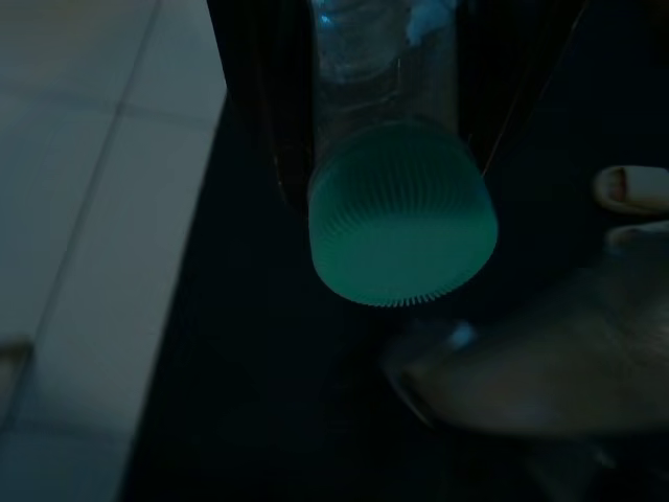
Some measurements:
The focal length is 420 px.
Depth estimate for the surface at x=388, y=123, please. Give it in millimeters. About 67 mm.
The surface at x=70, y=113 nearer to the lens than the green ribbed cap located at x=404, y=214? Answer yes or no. No.
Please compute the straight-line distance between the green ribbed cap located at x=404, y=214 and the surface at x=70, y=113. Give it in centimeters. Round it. About 96 cm.
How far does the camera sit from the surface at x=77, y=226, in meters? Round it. About 0.77 m.
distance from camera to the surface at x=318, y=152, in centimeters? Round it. About 7 cm.
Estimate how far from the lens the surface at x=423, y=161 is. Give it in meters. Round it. About 0.06 m.
